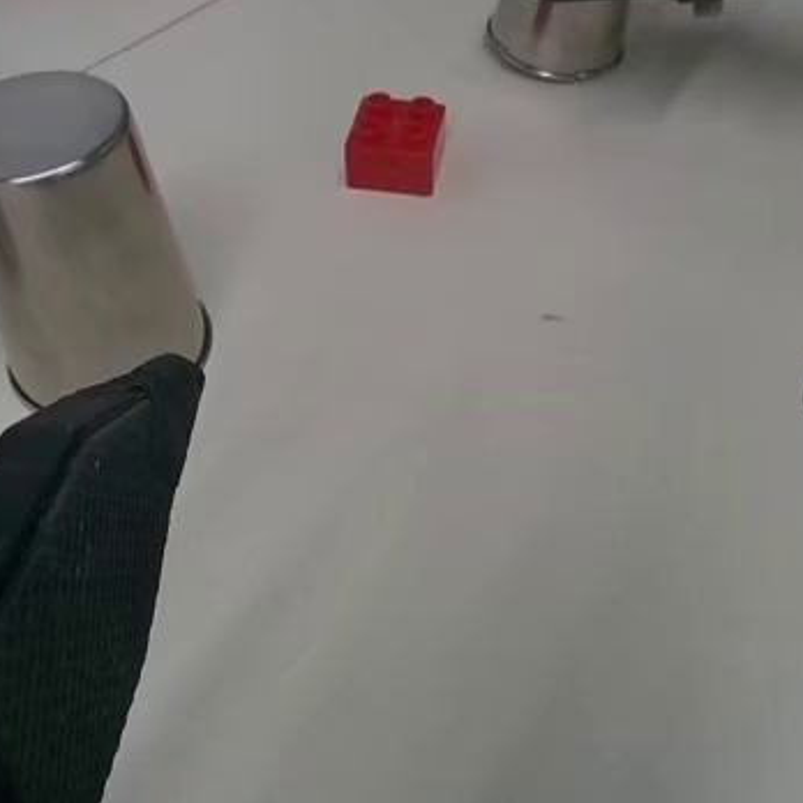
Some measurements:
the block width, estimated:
3.2 centimeters
